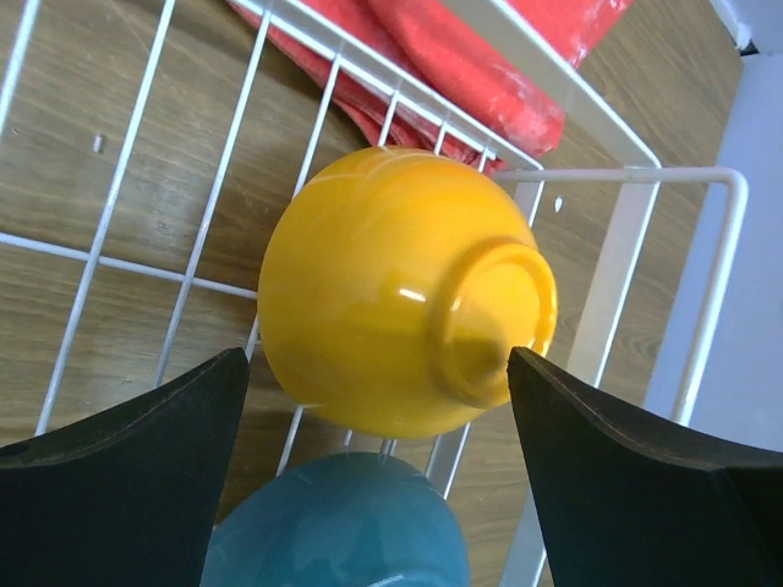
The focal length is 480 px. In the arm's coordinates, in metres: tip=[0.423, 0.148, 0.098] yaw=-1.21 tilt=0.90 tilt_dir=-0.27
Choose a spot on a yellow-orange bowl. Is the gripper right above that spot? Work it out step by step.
Yellow-orange bowl: at (392, 294)
Going straight down, the gripper lands at: (375, 359)
Offset right in the picture ≈ -0.001 m
Offset up in the picture ≈ 0.023 m
Picture right, in the arm's axes = (cos(yaw), sin(yaw)) = (cos(-1.21), sin(-1.21)) = (0.353, -0.936)
Picture up, in the arm's axes = (-sin(yaw), cos(yaw)) = (0.936, 0.353)
Move = offset right × picture right + offset up × picture up = -0.001 × (0.353, -0.936) + 0.023 × (0.936, 0.353) = (0.021, 0.009) m
Goal = tip + move = (0.423, 0.148) + (0.021, 0.009) = (0.444, 0.157) m
Length of the move = √(0.021² + 0.009²) = 0.023 m
Lined up (within 0.02 m)? 0.023 ≥ 0.02, so no
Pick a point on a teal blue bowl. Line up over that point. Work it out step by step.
Teal blue bowl: at (337, 526)
Going straight down, the gripper lands at: (375, 359)
Offset right in the picture ≈ -0.012 m
Offset up in the picture ≈ -0.057 m
Picture right, in the arm's axes = (cos(yaw), sin(yaw)) = (cos(-1.21), sin(-1.21)) = (0.353, -0.936)
Picture up, in the arm's axes = (-sin(yaw), cos(yaw)) = (0.936, 0.353)
Move = offset right × picture right + offset up × picture up = -0.012 × (0.353, -0.936) + (-0.057) × (0.936, 0.353) = (-0.058, -0.009) m
Goal = tip + move = (0.423, 0.148) + (-0.058, -0.009) = (0.365, 0.139) m
Length of the move = √((-0.058)² + (-0.009)²) = 0.059 m
Lined up before moving (within 0.02 m)? 0.059 ≥ 0.02, so no
